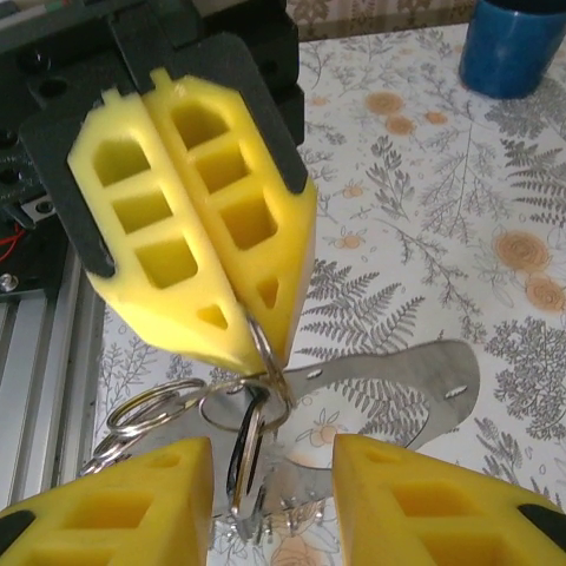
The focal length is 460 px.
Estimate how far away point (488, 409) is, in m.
0.283
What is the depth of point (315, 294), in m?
0.341
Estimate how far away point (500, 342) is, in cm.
30.9
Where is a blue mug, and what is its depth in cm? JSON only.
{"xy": [514, 35], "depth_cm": 41.2}
